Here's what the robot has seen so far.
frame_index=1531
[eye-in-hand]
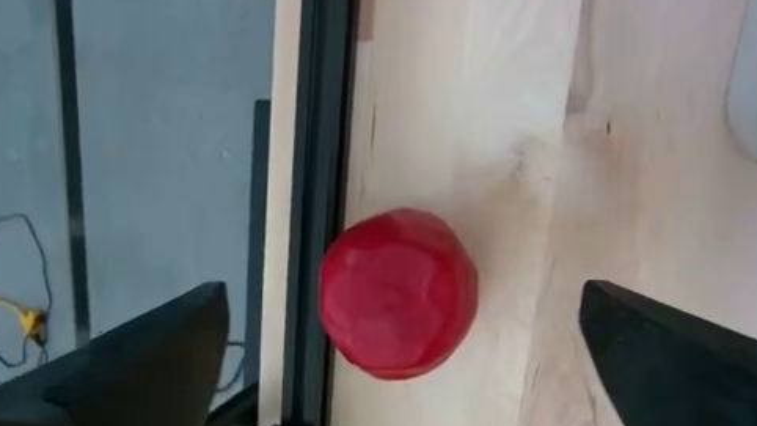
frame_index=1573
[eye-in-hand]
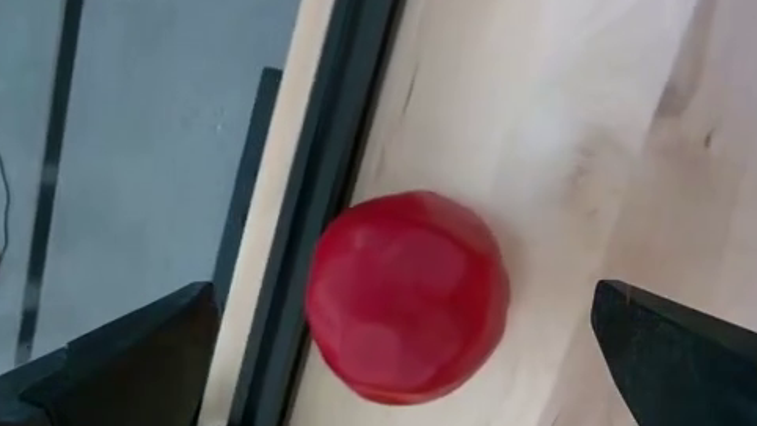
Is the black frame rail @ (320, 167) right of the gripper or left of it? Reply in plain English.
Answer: Relative to my fingers, the black frame rail @ (320, 167) is on my left.
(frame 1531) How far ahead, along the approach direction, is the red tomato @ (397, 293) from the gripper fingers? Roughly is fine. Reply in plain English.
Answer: Only counting the approach direction, the red tomato @ (397, 293) is forward of the fingertip plane by 3in.
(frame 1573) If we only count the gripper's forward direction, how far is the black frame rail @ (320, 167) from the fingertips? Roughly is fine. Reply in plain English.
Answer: In the gripper's forward direction, the gap from the tips to the black frame rail @ (320, 167) measures 3in.
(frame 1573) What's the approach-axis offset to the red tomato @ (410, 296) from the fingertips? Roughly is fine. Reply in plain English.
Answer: The axial distance from the jaws to the red tomato @ (410, 296) is 1in.
